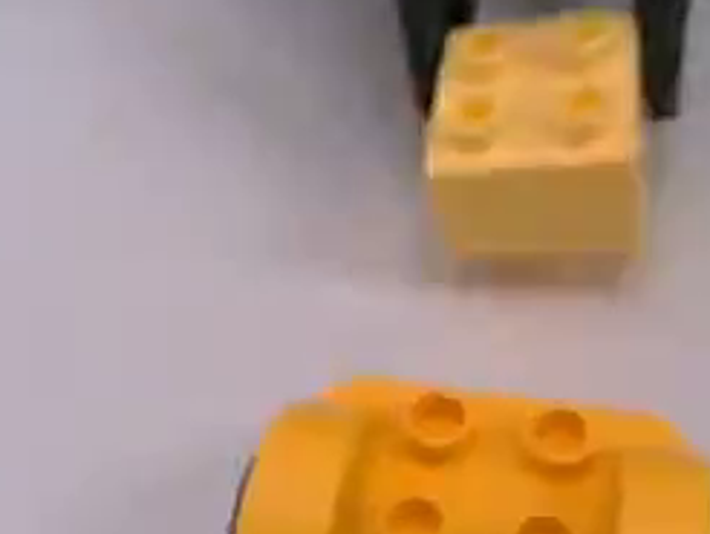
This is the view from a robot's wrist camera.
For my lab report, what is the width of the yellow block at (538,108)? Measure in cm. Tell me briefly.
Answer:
Probably around 3.2 cm.
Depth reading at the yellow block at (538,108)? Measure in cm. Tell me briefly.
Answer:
16.9 cm or so.
